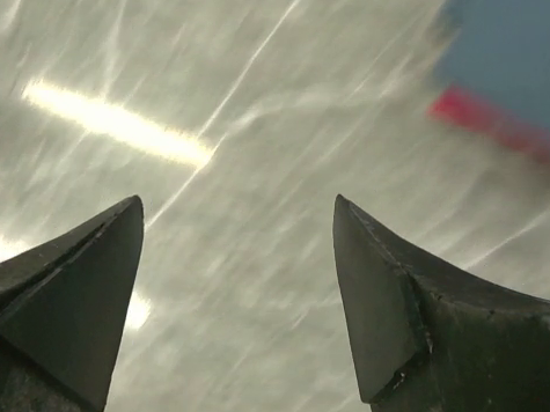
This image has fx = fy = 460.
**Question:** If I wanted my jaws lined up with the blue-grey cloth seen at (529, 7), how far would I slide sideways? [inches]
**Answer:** right 8.9 inches

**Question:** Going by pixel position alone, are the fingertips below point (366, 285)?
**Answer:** no

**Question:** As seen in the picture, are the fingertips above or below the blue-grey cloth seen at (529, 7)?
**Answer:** below

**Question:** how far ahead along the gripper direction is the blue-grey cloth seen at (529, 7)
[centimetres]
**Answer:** approximately 24.2 centimetres

